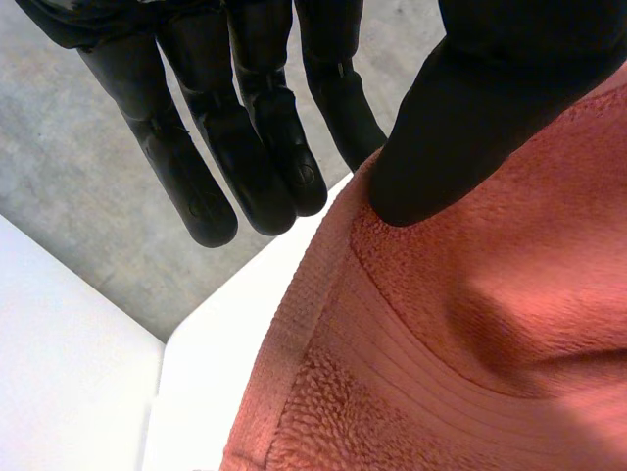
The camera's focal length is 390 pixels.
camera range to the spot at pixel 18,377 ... 36.8 cm
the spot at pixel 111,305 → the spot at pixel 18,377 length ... 24.0 cm
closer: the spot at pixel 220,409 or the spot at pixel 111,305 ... the spot at pixel 220,409
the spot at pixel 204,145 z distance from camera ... 60.1 cm
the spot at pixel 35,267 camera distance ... 51.5 cm
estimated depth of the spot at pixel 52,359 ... 41.9 cm
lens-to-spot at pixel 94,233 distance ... 59.2 cm
